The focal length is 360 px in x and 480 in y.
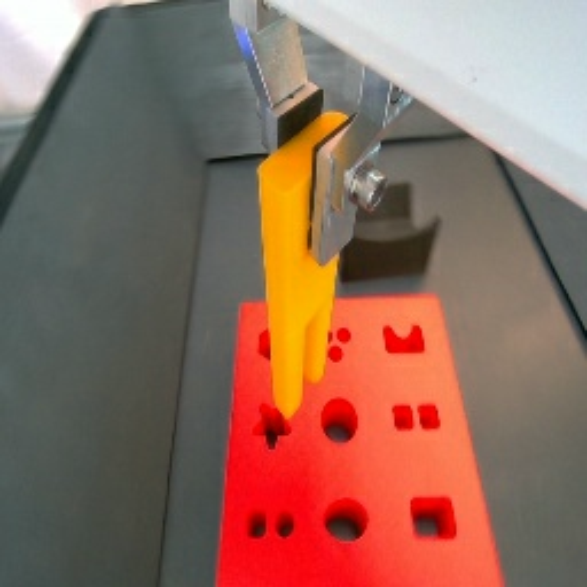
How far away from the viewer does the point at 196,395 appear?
0.428 meters

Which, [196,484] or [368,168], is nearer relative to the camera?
[368,168]

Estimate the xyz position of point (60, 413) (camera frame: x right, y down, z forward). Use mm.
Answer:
(-205, 80, 323)

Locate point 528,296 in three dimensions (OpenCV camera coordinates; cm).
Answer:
(31.6, 0.1, 46.4)

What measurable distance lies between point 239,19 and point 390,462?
306mm

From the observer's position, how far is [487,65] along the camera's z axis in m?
0.063

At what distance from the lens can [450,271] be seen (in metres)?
0.491

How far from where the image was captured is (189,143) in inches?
23.89

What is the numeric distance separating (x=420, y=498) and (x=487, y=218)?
36.0 centimetres

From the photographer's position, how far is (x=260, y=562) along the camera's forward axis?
0.979 ft

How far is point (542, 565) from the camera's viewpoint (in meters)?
0.326

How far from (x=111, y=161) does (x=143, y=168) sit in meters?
0.047

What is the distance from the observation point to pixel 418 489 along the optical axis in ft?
1.037

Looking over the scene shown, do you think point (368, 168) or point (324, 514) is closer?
point (368, 168)

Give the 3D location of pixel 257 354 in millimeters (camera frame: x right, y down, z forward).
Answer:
(-31, 48, 392)

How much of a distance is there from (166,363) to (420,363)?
0.288 metres

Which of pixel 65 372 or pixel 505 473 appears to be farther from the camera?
pixel 505 473

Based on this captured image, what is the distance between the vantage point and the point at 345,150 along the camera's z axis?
0.106 meters

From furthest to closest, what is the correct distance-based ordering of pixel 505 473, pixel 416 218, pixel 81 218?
pixel 416 218, pixel 81 218, pixel 505 473

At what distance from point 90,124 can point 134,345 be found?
233 mm

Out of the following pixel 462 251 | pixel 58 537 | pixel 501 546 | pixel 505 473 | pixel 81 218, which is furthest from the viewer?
pixel 462 251

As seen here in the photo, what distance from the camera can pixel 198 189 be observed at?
0.586 metres

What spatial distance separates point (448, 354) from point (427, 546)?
0.148m
